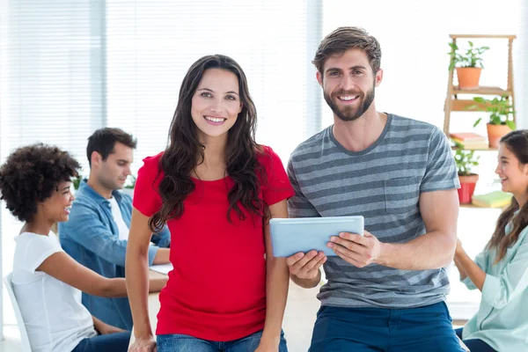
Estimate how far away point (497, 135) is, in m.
3.83
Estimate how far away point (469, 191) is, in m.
3.88
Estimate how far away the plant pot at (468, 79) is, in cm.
382.0
